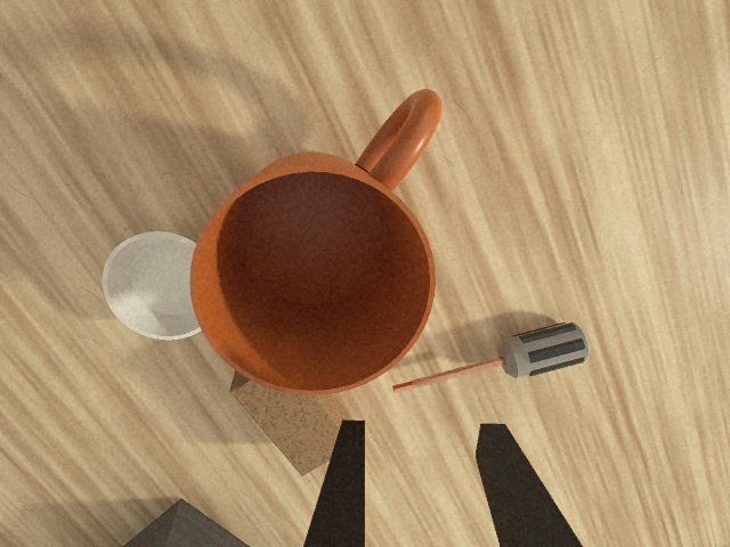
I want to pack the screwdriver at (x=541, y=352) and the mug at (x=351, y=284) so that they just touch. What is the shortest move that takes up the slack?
51 millimetres
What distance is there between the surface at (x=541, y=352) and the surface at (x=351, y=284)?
100 millimetres
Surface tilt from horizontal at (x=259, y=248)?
0 degrees
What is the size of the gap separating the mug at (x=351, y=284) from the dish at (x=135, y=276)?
7 millimetres
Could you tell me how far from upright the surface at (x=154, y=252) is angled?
90 degrees
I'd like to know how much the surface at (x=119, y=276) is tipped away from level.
68 degrees
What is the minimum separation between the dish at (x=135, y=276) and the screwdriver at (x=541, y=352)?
95 millimetres
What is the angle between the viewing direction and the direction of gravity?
19 degrees
